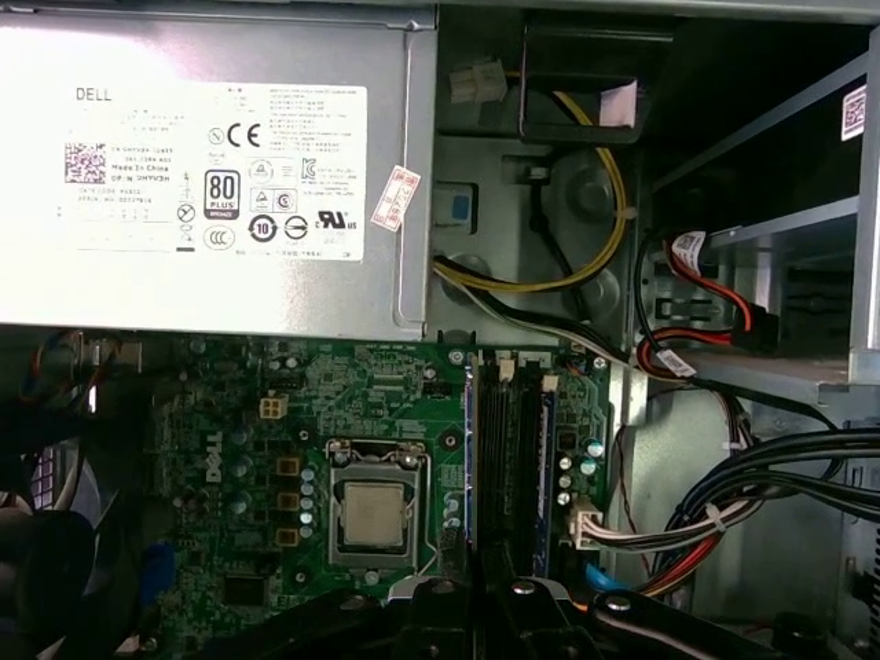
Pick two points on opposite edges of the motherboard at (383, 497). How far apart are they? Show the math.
Actual span ≈ 22.6 cm
Opposite edges: (165, 497), (604, 497)
Apparent span = 604 - 165 = 439 px
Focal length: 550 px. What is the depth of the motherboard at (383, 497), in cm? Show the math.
Depth = focal length * actual span / apparent span = 550 * 22.6 / 439 = 28.3 cm
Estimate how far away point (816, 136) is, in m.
0.157
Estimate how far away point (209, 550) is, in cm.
28.1
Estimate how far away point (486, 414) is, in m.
0.273
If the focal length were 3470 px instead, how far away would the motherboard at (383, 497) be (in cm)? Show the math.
Depth = focal length * actual span / apparent span = 3470 * 22.6 / 439 = 178.6 cm
